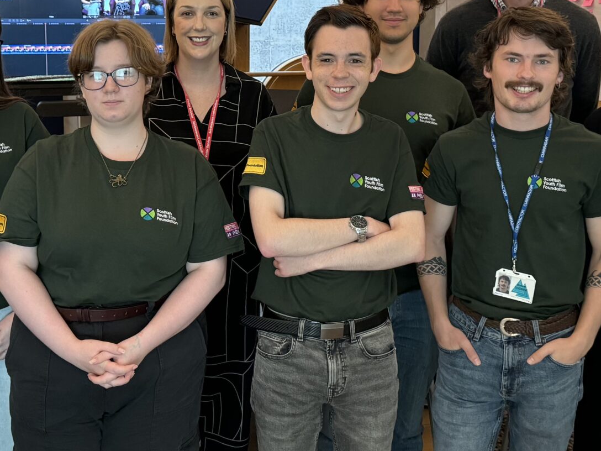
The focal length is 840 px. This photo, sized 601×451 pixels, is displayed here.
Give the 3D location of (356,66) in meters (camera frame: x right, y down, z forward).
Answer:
(0.13, -0.37, 1.92)

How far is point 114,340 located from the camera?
1854 millimetres

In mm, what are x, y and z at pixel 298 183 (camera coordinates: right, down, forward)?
(-6, -102, 1974)

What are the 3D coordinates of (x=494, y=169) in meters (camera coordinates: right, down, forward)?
(0.46, -0.14, 2.04)

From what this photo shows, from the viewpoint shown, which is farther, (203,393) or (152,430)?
(203,393)

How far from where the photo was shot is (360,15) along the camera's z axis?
1973 millimetres

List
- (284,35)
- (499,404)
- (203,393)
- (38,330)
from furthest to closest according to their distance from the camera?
(284,35), (203,393), (499,404), (38,330)

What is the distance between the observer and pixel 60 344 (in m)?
1.79

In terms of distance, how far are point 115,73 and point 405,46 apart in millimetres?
928

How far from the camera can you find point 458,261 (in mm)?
2121

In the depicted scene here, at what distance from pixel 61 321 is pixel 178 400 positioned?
1.08ft

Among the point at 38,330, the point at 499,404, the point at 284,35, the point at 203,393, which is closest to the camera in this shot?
the point at 38,330

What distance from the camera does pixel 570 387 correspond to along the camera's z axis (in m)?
2.09

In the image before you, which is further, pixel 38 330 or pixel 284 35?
pixel 284 35

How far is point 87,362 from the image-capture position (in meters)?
1.79

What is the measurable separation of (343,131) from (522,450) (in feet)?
2.90

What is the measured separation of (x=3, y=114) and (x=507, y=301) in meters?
1.36

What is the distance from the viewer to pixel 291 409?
2.03m

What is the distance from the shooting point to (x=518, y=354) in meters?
2.04

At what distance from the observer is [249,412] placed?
276 cm

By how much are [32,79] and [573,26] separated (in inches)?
148

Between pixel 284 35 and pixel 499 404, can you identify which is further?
pixel 284 35

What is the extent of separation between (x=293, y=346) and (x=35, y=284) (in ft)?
1.97
